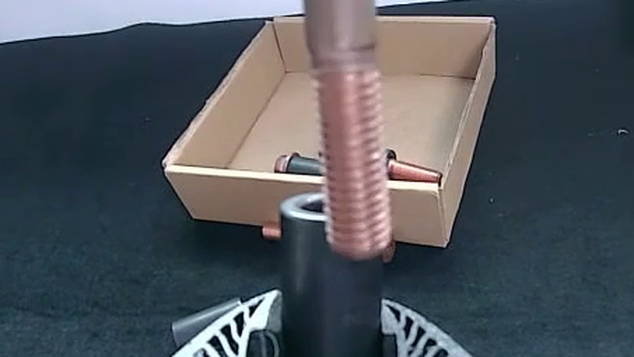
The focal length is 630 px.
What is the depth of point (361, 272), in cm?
11.7
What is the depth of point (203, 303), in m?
0.329
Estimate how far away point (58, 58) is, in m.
0.582
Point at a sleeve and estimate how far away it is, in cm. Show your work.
Pixel: (329, 335)
Edges: (282, 299), (380, 302)
Apparent size = √((380 − 282)² + (302 − 299)²) = 98 px
True size ≈ 1.9 cm
Depth = focal length × true size / apparent size = 630 × 1.9 / 98 = 12.2 cm
